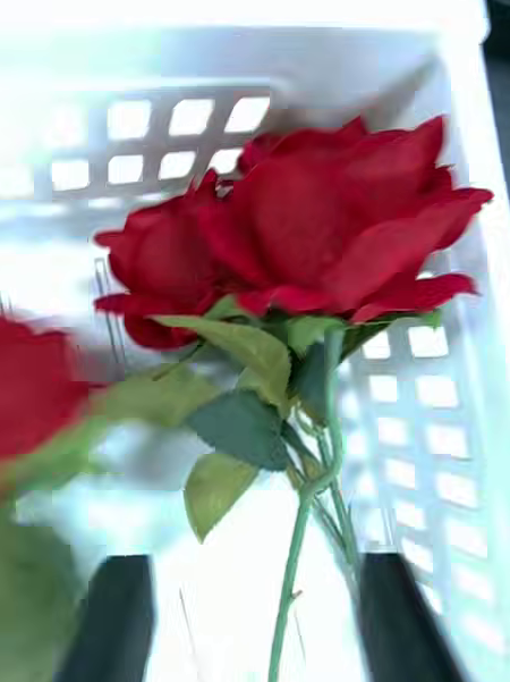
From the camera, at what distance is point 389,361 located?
243 millimetres

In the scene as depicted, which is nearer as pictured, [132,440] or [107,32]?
[107,32]

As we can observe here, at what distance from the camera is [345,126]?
0.205 m

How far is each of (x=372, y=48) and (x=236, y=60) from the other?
2.01 inches

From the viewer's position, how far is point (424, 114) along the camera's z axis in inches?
7.49

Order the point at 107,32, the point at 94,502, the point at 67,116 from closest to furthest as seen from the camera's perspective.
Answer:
the point at 107,32 → the point at 67,116 → the point at 94,502

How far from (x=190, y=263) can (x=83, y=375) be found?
0.291 ft

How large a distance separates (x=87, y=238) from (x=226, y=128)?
9.0 cm

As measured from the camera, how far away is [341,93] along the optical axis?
184mm

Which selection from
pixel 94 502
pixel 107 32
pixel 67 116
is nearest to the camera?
pixel 107 32

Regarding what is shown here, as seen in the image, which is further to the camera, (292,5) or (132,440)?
(132,440)

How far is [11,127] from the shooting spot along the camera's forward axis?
0.159 meters

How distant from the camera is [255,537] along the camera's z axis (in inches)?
9.82

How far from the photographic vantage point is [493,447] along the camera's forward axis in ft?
0.650

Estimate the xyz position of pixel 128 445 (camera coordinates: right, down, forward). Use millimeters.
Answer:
(-66, 54, 230)

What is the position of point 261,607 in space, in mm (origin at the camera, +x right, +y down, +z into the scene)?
(4, 151, 249)

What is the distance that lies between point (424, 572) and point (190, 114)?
26.8 centimetres

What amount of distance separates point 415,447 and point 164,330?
5.78 inches

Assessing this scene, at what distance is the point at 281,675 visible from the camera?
0.251m

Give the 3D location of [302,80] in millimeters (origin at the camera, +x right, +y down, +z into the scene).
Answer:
(18, -99, 170)

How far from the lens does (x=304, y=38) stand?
0.150 meters

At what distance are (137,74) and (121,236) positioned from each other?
0.077 m

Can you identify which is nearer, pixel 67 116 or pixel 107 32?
pixel 107 32
